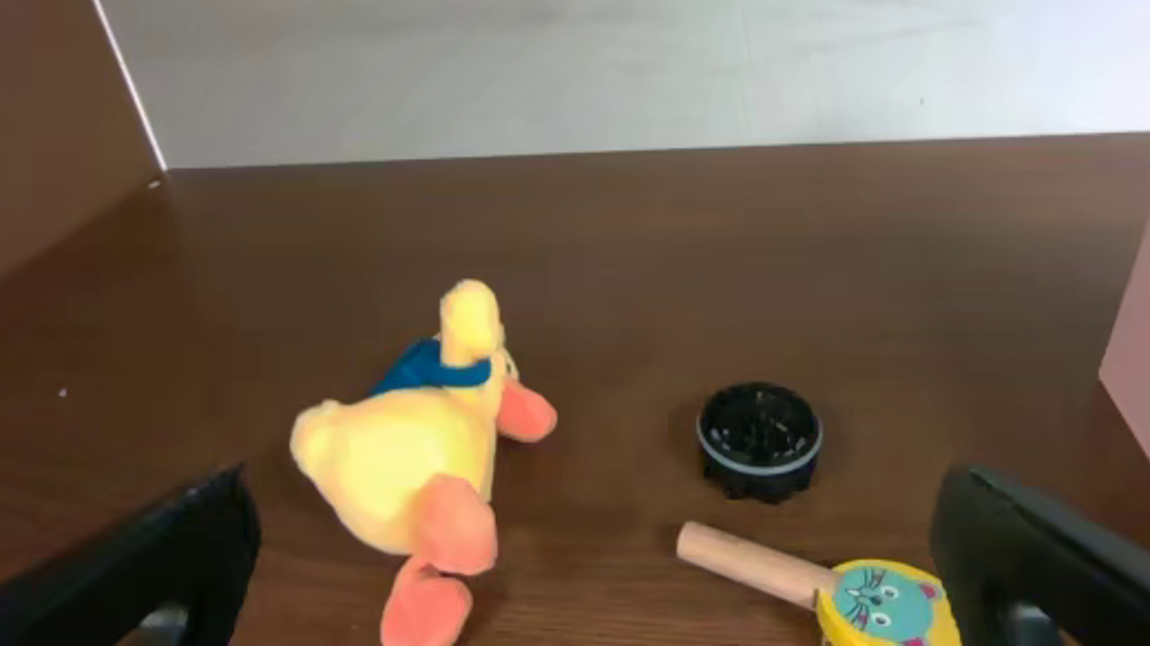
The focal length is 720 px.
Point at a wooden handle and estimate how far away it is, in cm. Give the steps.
Position in the image: (781, 576)
Edges: (680, 540), (828, 592)
Span in the image = √((828 - 680)² + (592 - 540)²) = 157 px
Physical span ≈ 5.6 cm
Depth = focal length · physical span / span in the image = 720 · 5.6 / 157 = 25.7 cm
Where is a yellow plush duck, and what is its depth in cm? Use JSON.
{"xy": [392, 450], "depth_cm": 26.7}
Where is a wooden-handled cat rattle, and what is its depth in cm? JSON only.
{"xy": [879, 602], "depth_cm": 23.8}
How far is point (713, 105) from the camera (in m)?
0.601
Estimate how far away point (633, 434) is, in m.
0.341
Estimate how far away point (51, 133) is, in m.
0.595
